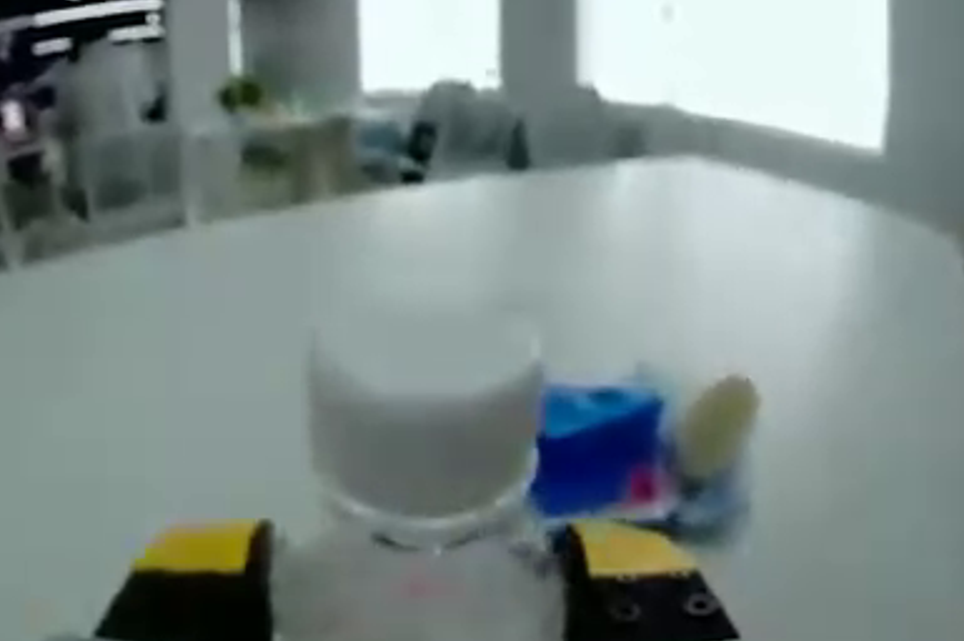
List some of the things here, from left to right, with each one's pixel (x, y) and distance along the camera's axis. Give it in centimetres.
office chair: [131, 181]; 189.6 cm
green potted plant: [239, 93]; 323.4 cm
office chair: [471, 131]; 243.1 cm
office chair: [579, 128]; 165.2 cm
blue snack package: [597, 446]; 28.6 cm
beige oval object: [712, 431]; 28.4 cm

